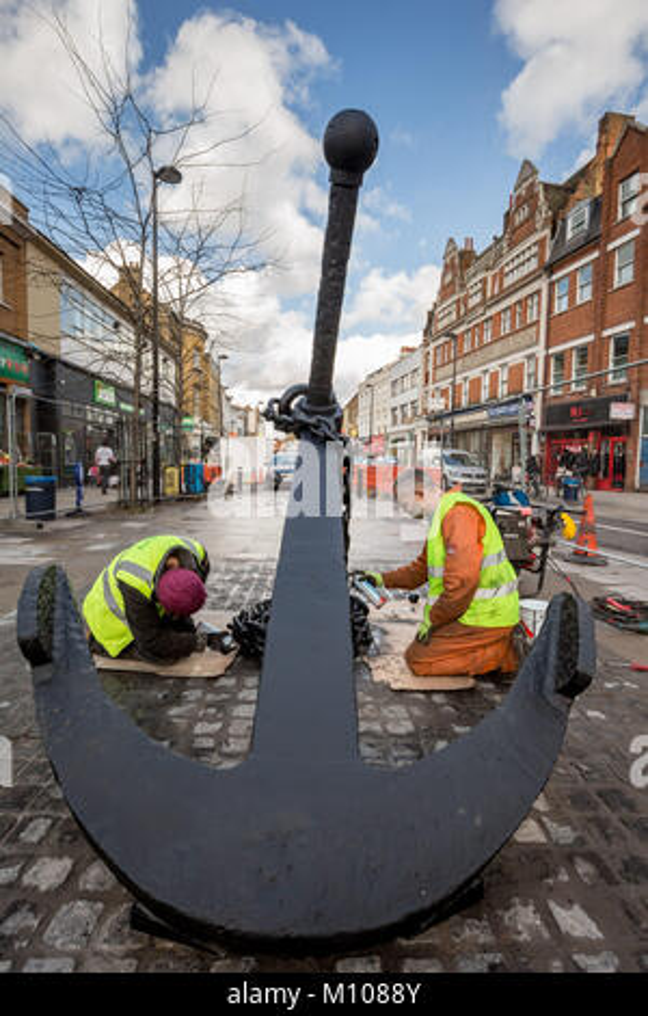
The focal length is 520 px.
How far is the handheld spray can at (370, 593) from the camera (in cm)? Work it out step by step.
Opposite edges: (353, 575), (385, 605)
True size ~ 29.3 cm
Size in the image = sqrt((385 - 353)**2 + (605 - 575)**2) = 44 px
Distance from the camera = focal length * true size / size in the image = 520 * 29.3 / 44 = 346.3 cm
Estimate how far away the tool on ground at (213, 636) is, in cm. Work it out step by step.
Opposite edges: (196, 635), (236, 644)
True size ~ 29.4 cm
Size in the image = sqrt((236 - 196)**2 + (644 - 635)**2) = 41 px
Distance from the camera = focal length * true size / size in the image = 520 * 29.4 / 41 = 372.9 cm
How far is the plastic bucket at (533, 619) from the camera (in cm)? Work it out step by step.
Opposite edges: (540, 599), (530, 639)
True size ~ 32.5 cm
Size in the image = sqrt((540 - 530)**2 + (639 - 599)**2) = 41 px
Distance from the camera = focal length * true size / size in the image = 520 * 32.5 / 41 = 412.2 cm
